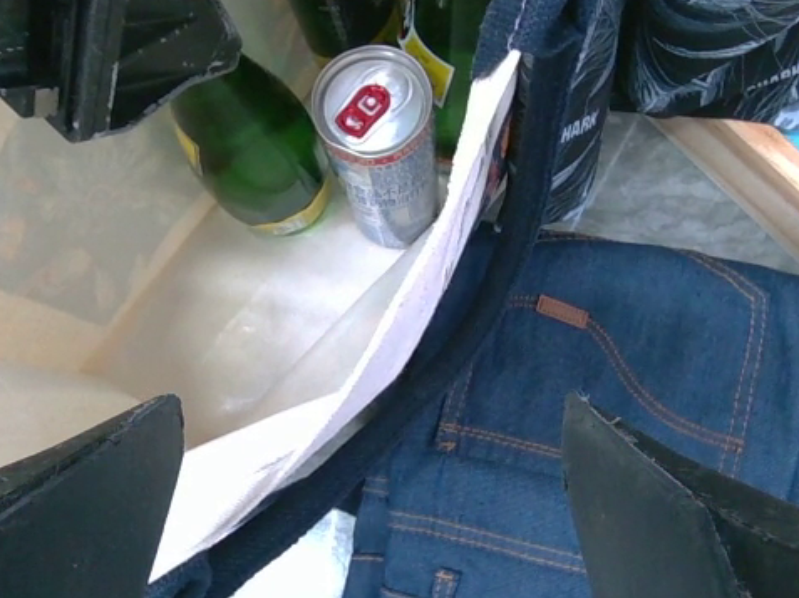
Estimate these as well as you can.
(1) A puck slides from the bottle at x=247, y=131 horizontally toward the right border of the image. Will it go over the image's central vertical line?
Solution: Yes.
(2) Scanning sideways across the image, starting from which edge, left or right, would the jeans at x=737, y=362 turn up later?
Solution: Left.
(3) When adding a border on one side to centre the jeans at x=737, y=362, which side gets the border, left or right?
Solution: Right.
